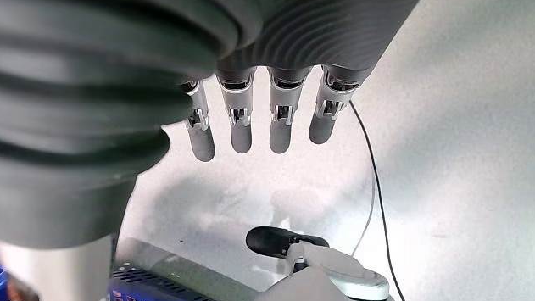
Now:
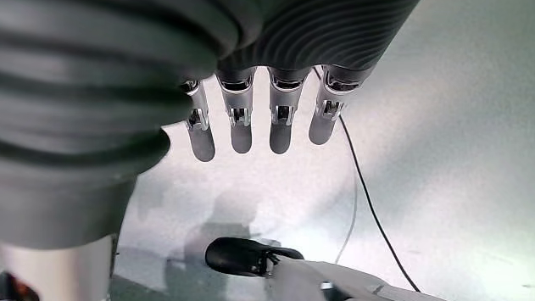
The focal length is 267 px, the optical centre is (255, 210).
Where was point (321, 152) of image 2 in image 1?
[344, 148]
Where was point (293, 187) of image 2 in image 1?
[319, 182]
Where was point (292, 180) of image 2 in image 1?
[318, 175]
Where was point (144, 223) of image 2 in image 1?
[200, 217]
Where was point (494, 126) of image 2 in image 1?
[527, 107]
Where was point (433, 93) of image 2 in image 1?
[457, 81]
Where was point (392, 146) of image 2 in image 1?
[414, 137]
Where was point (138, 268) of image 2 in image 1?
[197, 252]
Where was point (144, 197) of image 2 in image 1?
[199, 196]
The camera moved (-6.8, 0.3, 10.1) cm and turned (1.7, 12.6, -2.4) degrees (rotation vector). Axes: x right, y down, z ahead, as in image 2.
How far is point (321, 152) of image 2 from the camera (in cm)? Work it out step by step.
In image 1: (344, 148)
Lens distortion: small
With the camera's turn undone = (344, 148) rotated by (-1.7, -12.6, 2.4) degrees = (284, 161)
Parallax in x = 284 - 321 = -37 px
Pixels from centre = 284 - 255 = 29 px
Depth = (focal length * move right - pixels from centre * move ahead) / parallax = (267 * (-6.8) - 29 * 10.1) / (-37) = (-1815.6 - 292.9) / (-37) = -2108.5 / (-37) = 57.0 cm
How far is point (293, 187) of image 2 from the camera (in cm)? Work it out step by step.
In image 1: (319, 182)
Lens distortion: small
With the camera's turn undone = (319, 182) rotated by (-1.7, -12.6, 2.4) degrees = (260, 192)
Parallax in x = 260 - 293 = -33 px
Pixels from centre = 260 - 255 = 5 px
Depth = (focal length * move right - pixels from centre * move ahead) / parallax = (267 * (-6.8) - 5 * 10.1) / (-33) = (-1815.6 - 50.5) / (-33) = -1866.1 / (-33) = 56.5 cm
